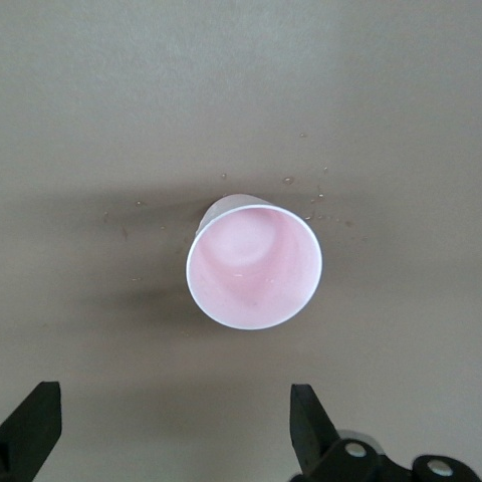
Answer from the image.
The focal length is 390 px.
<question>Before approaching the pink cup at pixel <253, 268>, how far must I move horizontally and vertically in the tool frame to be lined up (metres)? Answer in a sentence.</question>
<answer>The in-plane displacement from the gripper axis to the pink cup at pixel <253, 268> amounts to 0.05 metres right and 0.03 metres up.</answer>
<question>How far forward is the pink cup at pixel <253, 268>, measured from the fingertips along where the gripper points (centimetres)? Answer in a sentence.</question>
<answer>The remaining forward travel before the fingers are even with the pink cup at pixel <253, 268> is 14 centimetres.</answer>
